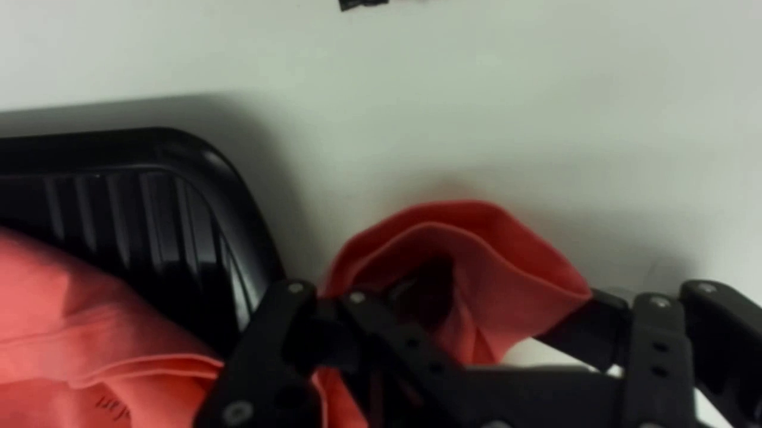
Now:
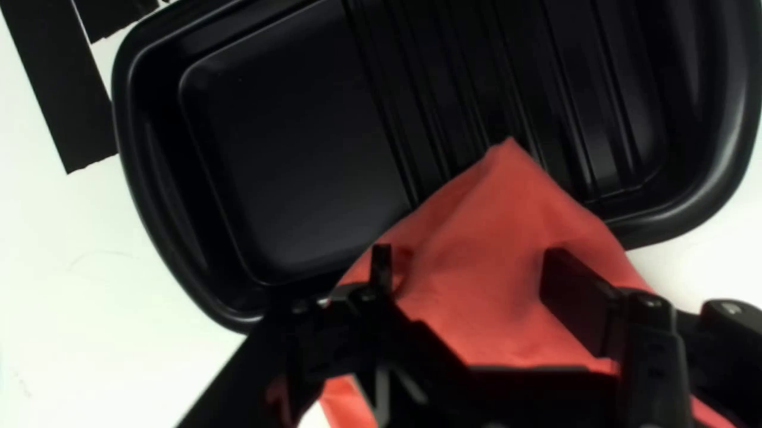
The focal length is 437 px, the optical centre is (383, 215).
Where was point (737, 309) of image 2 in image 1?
on the gripper
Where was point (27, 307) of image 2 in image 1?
out of view
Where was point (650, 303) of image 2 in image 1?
on the gripper
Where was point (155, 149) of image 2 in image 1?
out of view
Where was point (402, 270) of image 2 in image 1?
moved
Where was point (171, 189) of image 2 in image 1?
out of view
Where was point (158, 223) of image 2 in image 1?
out of view
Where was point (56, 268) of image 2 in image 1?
out of view
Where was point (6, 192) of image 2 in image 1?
out of view
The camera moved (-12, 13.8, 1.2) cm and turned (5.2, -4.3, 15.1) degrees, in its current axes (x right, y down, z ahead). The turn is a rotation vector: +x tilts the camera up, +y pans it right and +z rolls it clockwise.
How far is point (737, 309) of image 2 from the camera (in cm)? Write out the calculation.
Same point in image 1: it moves with the camera, so can't triangulate
Estimated depth ≈ 11.5 cm
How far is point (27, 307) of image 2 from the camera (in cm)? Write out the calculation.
Same point in image 1: out of view, so can't triangulate
Estimated depth ≈ 29.0 cm
